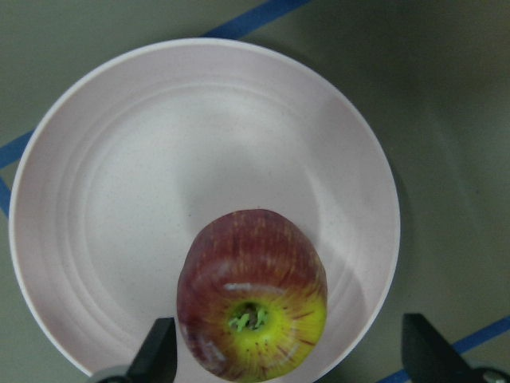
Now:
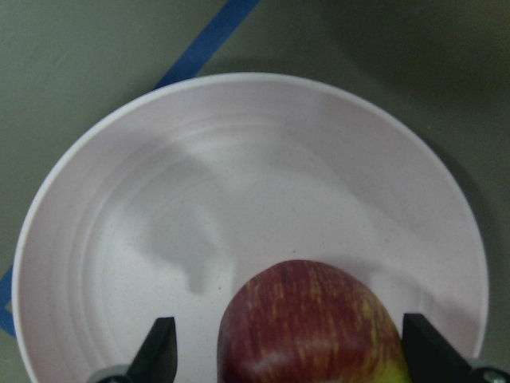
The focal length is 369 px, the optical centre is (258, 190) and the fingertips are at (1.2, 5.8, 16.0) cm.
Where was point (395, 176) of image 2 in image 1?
[354, 174]
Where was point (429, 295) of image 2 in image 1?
[348, 275]
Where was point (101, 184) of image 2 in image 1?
[127, 96]
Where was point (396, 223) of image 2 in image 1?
[342, 212]
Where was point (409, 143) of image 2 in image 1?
[373, 150]
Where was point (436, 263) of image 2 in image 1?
[362, 251]
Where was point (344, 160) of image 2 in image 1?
[321, 149]
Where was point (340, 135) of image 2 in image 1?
[326, 128]
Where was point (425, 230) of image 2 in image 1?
[362, 223]
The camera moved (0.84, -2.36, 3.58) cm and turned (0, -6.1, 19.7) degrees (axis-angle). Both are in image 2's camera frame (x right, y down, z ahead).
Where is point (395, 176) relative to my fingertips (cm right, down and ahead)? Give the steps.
Match in image 1: (354, 174)
Lens distortion: small
With the camera's turn undone = (354, 174) rotated by (0, 6.1, -19.7) degrees = (385, 134)
Disparity in y = 134 - 176 = -42 px
Pixels from centre = 134 - 190 = -56 px
Depth = (focal length * move down - pixels from centre * move ahead) / disparity = (369 * (-2.36) - (-56) * 3.58) / (-42) = (-870.84 - (-200.48)) / (-42) = -670.36 / (-42) = 16.0 cm
Right of the camera = (x - centre x) * depth / focal length = (395 - 258) * 16.0 / 369 = 5.9 cm
Down from the camera = (y - centre y) * depth / focal length = (176 - 190) * 16.0 / 369 = -0.6 cm
Offset = (right, down, depth) - fingertips = (5.9, -0.6, 16.0) - (1.2, 5.8, 16.0) = (4.7, -6.4, 0.0) cm
Would closing now pinch that exact spot? no
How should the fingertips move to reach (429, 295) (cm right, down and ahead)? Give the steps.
Match in image 1: (348, 275)
Lens distortion: small
With the camera's turn undone = (348, 275) rotated by (0, 6.1, -19.7) degrees = (415, 235)
Disparity in y = 235 - 295 = -60 px
Pixels from centre = 235 - 190 = 45 px
Depth = (focal length * move down - pixels from centre * move ahead) / disparity = (369 * (-2.36) - 45 * 3.58) / (-60) = (-870.84 - 161.1) / (-60) = -1031.94 / (-60) = 17.2 cm
Right of the camera = (x - centre x) * depth / focal length = (429 - 258) * 17.2 / 369 = 8.0 cm
Down from the camera = (y - centre y) * depth / focal length = (295 - 190) * 17.2 / 369 = 4.9 cm
Offset = (right, down, depth) - fingertips = (8.0, 4.9, 17.2) - (1.2, 5.8, 16.0) = (6.8, -0.9, 1.2) cm
Would closing now pinch that exact spot? no
